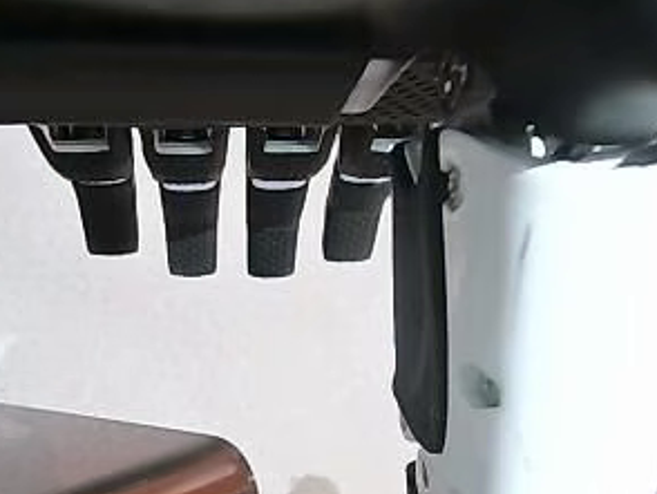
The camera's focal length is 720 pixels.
Prompt: How far does the point at <164, 492> lie from the point of view of this shot?
Response: 0.325 m

Prompt: Of the point at <3, 249> and the point at <273, 405>, which has the smaller depth?
Response: The point at <3, 249>

Prompt: Looking from the camera, how much further away is the point at <36, 405> than the point at <148, 450>?
Response: 0.298 m

Prompt: Find the distance between the point at <3, 249> and the point at <34, 278>.
Response: 0.041 m

